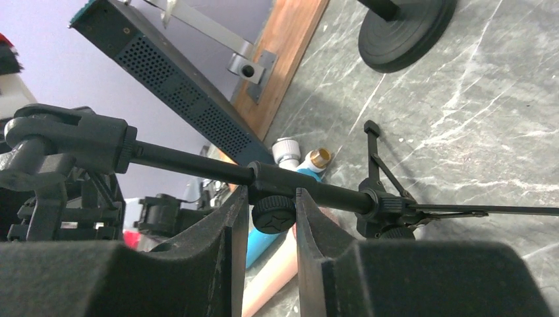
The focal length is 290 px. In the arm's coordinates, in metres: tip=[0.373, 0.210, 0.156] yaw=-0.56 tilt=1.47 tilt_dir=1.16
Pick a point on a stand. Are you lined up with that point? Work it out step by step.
Stand: at (198, 164)
Where the gripper would land if it went straight down: (381, 221)
Error right in the image: about -0.018 m
Error up in the image: about 0.014 m
Image right, in the arm's axes = (cos(yaw), sin(yaw)) = (cos(-0.56), sin(-0.56)) = (0.847, -0.531)
Image up, in the arm's axes = (-sin(yaw), cos(yaw)) = (0.531, 0.847)
Move = error right * image right + error up * image up = -0.018 * (0.847, -0.531) + 0.014 * (0.531, 0.847) = (-0.008, 0.021) m
Target = tip + move = (0.373, 0.210) + (-0.008, 0.021) = (0.365, 0.231) m
Length of the move = sqrt((-0.008)^2 + 0.021^2) = 0.022 m
Lined up (within 0.02 m)? 0.022 >= 0.02, so no
